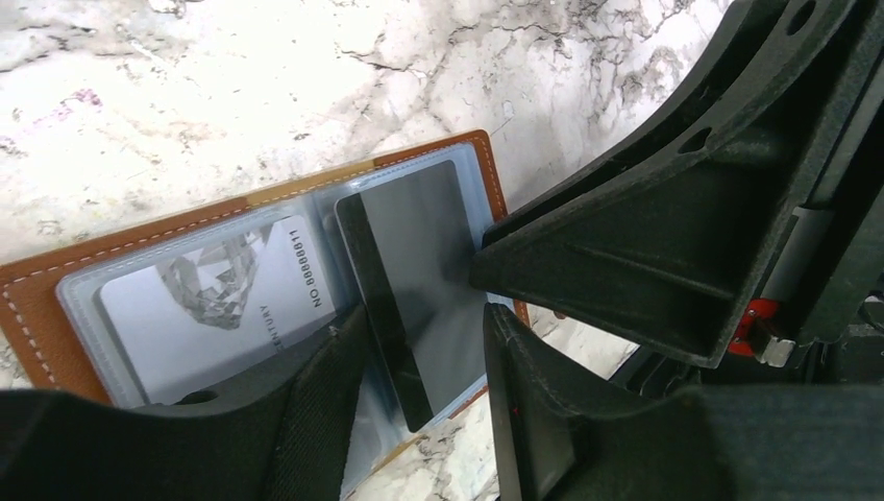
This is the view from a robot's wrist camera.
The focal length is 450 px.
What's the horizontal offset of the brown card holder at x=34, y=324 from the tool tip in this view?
Left by 8.5 cm
